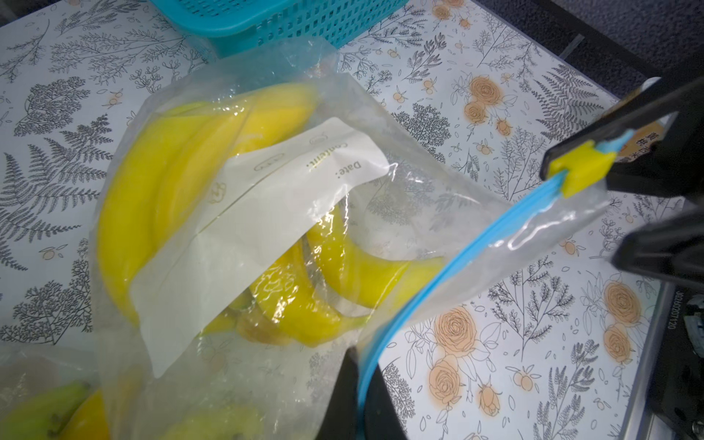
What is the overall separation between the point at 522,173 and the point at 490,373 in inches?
8.04

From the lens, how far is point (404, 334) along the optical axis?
0.215 metres

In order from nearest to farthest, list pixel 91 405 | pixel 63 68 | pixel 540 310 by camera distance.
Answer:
1. pixel 91 405
2. pixel 540 310
3. pixel 63 68

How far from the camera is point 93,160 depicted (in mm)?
231

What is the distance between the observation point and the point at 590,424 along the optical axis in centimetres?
20.9

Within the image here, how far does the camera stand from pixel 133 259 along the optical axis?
6.08 inches

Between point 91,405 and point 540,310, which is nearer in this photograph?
point 91,405

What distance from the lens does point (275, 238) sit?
13.2 cm

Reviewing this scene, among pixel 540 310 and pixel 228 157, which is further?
pixel 540 310

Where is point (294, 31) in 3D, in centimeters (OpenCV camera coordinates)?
(-5.6, -16.0, 22.6)

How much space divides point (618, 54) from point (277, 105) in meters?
0.524

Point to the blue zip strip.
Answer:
[473, 252]

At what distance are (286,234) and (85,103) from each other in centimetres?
28.7

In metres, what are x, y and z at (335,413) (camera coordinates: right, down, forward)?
(-0.005, 0.048, 0.065)

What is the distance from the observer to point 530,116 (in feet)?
1.042

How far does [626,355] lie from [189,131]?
16.37 inches

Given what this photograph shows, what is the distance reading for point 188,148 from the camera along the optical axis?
16.3 cm

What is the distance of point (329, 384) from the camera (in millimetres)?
193
